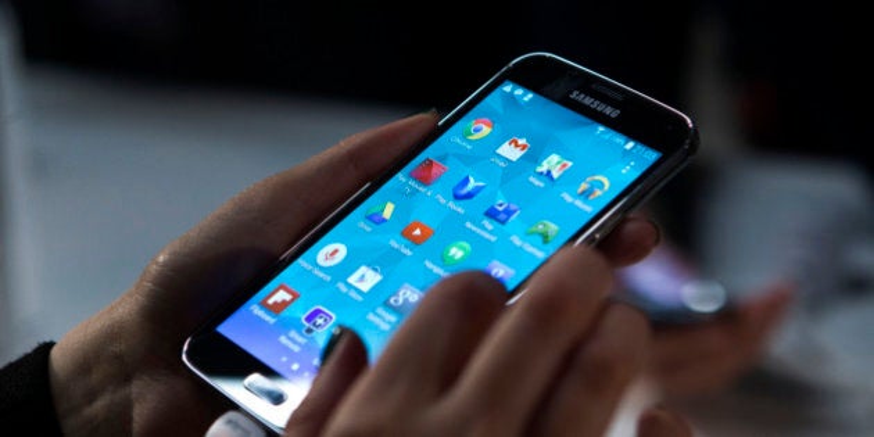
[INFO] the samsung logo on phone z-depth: 48.8 centimeters
